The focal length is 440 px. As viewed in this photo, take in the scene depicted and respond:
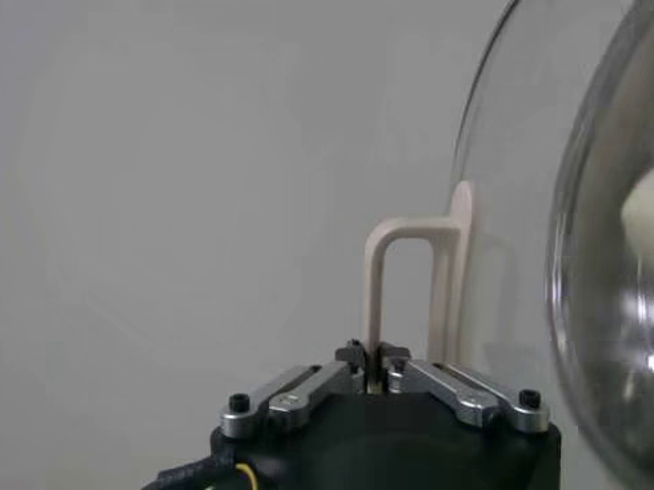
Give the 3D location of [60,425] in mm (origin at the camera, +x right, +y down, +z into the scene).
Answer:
(-363, 246, 606)

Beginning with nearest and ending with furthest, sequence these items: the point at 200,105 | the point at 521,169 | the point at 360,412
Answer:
the point at 360,412 < the point at 521,169 < the point at 200,105

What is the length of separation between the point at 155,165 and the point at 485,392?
506 mm

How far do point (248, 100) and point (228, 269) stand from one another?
8.26 inches

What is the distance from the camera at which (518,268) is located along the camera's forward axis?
51.8 centimetres

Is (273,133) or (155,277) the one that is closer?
(273,133)

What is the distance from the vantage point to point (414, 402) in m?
0.167

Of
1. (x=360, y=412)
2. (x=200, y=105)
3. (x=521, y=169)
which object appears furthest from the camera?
(x=200, y=105)

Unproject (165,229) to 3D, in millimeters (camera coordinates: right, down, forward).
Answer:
(-205, -19, 567)

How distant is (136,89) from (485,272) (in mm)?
487

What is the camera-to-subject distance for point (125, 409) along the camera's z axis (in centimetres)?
59.8

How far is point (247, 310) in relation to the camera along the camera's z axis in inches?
22.13

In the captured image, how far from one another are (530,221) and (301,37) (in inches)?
13.81

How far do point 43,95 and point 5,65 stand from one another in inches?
2.35

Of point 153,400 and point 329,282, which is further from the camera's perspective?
point 153,400

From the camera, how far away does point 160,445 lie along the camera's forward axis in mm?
599

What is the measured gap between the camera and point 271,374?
57.0cm

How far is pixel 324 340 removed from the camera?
22.01 inches

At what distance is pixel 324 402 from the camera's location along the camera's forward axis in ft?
0.565

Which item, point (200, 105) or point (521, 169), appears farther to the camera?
point (200, 105)

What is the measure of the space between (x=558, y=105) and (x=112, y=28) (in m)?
0.543

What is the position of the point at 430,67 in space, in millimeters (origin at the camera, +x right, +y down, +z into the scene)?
(124, -211, 516)

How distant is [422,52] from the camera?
0.515 metres
